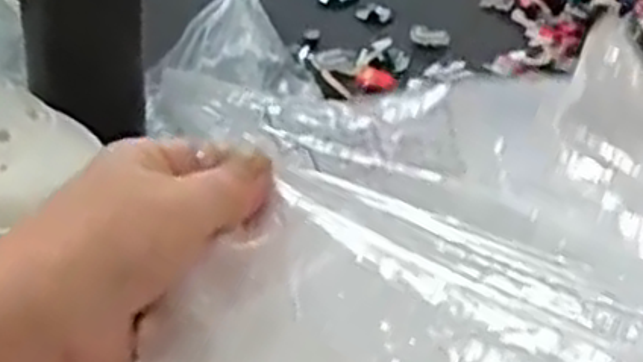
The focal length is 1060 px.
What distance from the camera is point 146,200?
0.35 m

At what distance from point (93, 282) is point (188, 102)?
30.4 centimetres

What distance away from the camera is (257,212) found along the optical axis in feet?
1.29

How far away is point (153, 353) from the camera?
0.37m

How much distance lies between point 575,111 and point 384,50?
0.27m

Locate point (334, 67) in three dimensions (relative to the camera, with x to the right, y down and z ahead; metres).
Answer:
(0.009, -0.077, 0.706)

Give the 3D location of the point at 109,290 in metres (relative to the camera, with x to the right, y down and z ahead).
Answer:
(-0.069, 0.035, 0.348)

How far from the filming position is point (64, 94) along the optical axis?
54.0cm

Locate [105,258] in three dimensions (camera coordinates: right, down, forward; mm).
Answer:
(-69, 24, 342)

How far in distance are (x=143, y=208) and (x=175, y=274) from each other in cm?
2.9

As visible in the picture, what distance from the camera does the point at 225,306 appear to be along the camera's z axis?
0.37m

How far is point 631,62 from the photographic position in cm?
48.3

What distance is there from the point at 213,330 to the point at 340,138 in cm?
9.1

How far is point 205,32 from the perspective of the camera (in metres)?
0.69

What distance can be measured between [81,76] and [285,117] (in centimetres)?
15.8

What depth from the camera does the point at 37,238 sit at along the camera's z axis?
1.090 ft

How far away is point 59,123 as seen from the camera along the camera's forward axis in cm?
52.6
